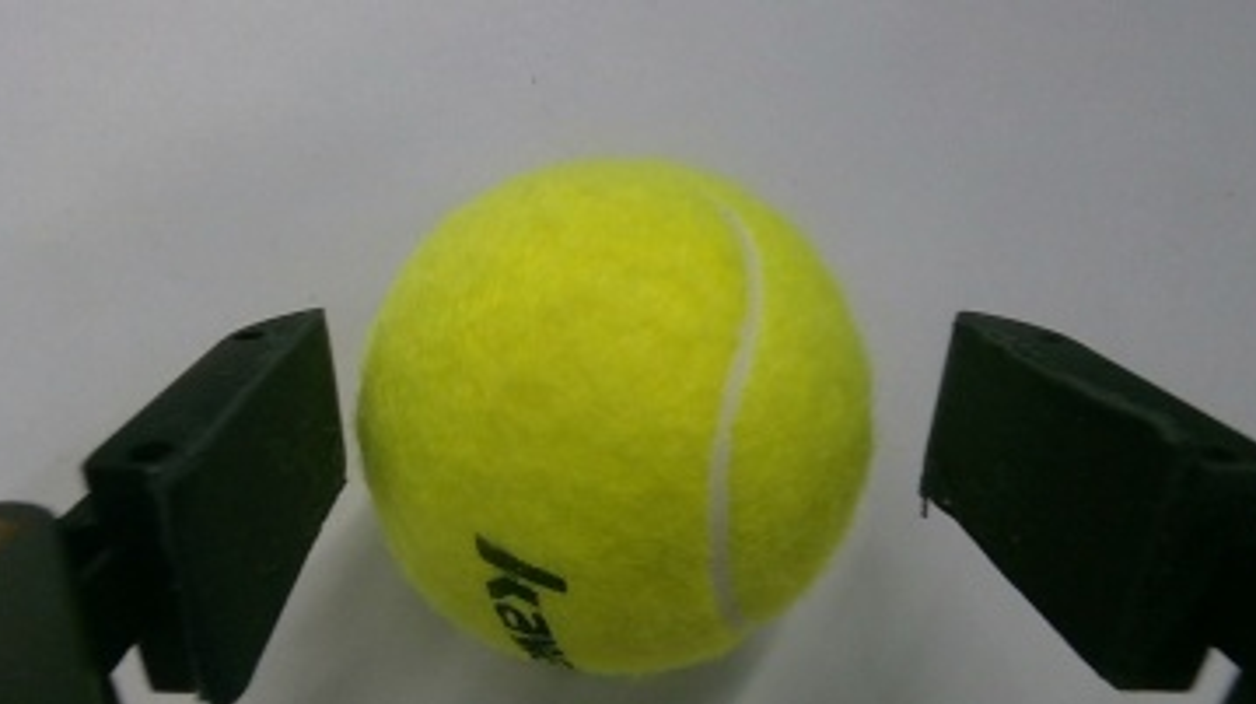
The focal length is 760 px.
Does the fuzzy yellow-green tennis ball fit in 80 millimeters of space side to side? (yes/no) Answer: Yes
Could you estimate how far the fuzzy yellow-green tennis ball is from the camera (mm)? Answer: Approx. 71 millimeters
